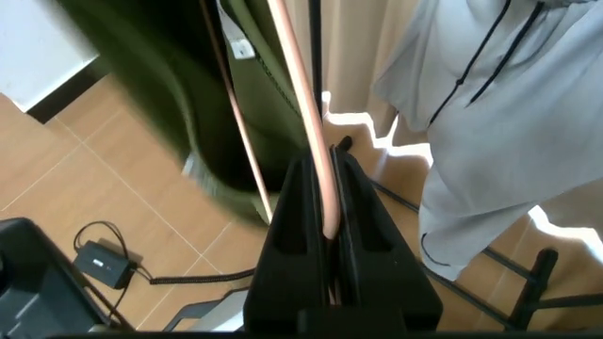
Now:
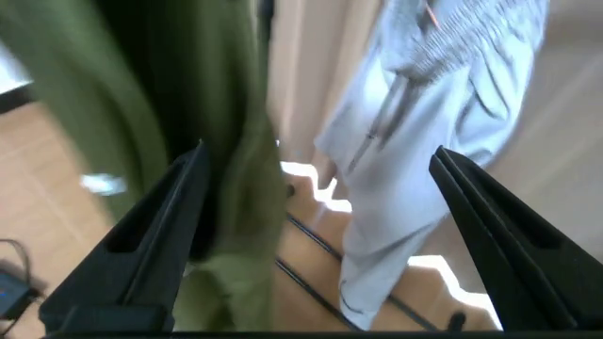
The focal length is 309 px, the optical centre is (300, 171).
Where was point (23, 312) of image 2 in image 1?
[129, 282]
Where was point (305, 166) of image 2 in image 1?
[360, 115]
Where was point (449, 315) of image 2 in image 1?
[537, 252]
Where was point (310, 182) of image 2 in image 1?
[366, 129]
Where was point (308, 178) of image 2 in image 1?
[364, 126]
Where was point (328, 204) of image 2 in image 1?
[390, 151]
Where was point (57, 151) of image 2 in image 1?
[119, 134]
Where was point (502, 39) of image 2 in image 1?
out of view
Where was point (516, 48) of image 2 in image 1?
out of view
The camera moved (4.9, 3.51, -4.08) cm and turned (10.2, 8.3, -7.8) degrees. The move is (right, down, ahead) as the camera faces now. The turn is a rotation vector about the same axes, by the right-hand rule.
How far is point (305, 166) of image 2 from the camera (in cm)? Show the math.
In image 1: (360, 115)
Lens distortion: small
With the camera's turn undone = (360, 115) rotated by (-10.2, -8.3, 7.8) degrees = (317, 176)
Disparity in x = 317 - 305 = 12 px
Pixels from centre = 317 - 300 = 17 px
Depth = (focal length × move right - pixels from centre × move ahead) / disparity = (309 × 4.9 - 17 × (-4.08)) / 12 = (1514.1 - (-69.36)) / 12 = 1583.46 / 12 = 132.0 cm
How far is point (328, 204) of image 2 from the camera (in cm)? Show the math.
In image 1: (390, 151)
Lens distortion: small
With the camera's turn undone = (390, 151) rotated by (-10.2, -8.3, 7.8) degrees = (342, 215)
Disparity in x = 342 - 328 = 14 px
Pixels from centre = 342 - 300 = 42 px
Depth = (focal length × move right - pixels from centre × move ahead) / disparity = (309 × 4.9 - 42 × (-4.08)) / 14 = (1514.1 - (-171.36)) / 14 = 1685.46 / 14 = 120.4 cm
